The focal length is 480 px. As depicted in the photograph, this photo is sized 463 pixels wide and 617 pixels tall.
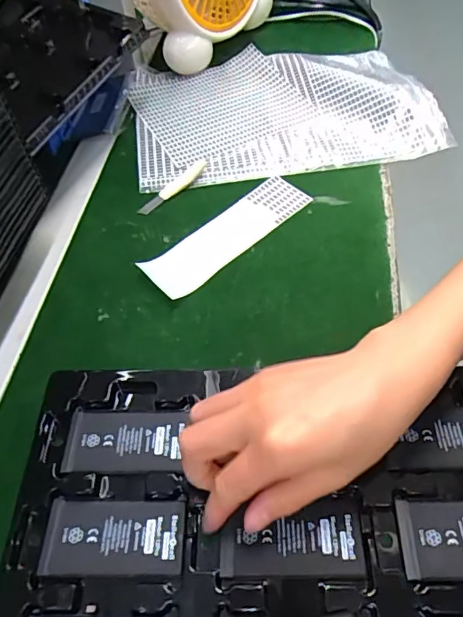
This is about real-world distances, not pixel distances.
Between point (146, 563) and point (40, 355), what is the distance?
0.174m

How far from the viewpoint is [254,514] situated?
276 mm

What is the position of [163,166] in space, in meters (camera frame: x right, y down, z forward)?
(-0.072, -0.152, 0.509)

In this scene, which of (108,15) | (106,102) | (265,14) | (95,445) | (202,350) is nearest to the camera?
(95,445)

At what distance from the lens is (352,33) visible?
0.686 m

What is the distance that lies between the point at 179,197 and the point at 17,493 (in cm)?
29.7

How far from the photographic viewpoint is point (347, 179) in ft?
1.617

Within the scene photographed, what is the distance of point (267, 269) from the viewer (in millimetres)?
426

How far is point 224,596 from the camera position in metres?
0.281

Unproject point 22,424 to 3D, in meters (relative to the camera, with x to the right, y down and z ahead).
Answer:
(-0.149, 0.082, 0.347)

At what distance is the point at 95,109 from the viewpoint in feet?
1.835

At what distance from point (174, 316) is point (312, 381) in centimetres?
15.5

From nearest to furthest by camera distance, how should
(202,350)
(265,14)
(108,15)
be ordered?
(202,350) < (108,15) < (265,14)

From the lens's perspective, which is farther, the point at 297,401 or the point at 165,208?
the point at 165,208

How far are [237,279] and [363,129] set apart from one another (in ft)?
0.824

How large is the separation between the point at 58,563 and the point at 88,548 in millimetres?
18

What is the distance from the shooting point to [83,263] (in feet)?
1.416

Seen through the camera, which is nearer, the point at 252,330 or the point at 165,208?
the point at 252,330

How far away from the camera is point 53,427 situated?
0.343 metres

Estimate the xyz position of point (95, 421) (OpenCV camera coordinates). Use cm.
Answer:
(-9.6, 7.9, 34.3)

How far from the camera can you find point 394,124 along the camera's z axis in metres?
0.519

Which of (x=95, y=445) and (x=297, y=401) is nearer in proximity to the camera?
(x=297, y=401)

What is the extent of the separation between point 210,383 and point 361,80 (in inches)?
16.37
